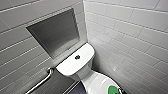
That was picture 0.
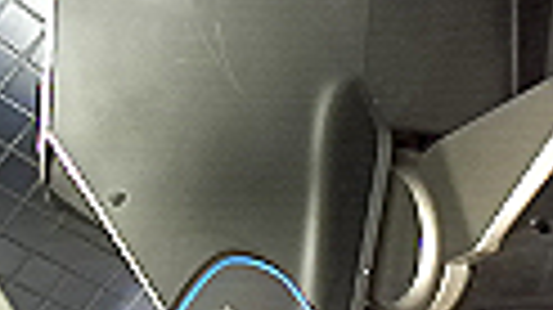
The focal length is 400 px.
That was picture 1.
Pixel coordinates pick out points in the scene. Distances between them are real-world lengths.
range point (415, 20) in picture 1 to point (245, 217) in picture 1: 24.1cm
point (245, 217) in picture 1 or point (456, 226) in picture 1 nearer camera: Point (456, 226) in picture 1
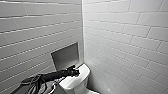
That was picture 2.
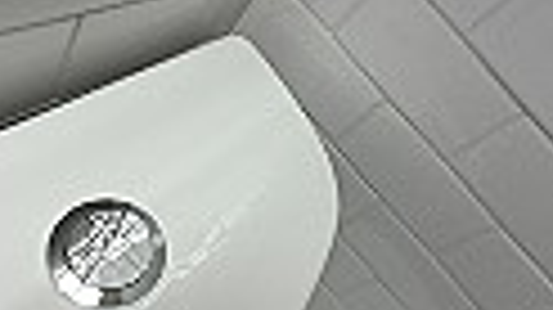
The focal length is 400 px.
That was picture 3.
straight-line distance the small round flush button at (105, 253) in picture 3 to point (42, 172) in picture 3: 5.6cm
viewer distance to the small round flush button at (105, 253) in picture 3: 20.8cm
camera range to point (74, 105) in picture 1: 26.1cm
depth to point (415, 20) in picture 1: 37.7cm
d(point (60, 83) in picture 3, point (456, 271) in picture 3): 39.3cm
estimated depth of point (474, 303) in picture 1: 25.6cm
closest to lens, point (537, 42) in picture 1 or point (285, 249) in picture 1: Point (285, 249) in picture 1
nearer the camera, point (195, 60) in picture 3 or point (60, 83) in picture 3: Point (60, 83) in picture 3
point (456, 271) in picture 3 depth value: 40.5cm
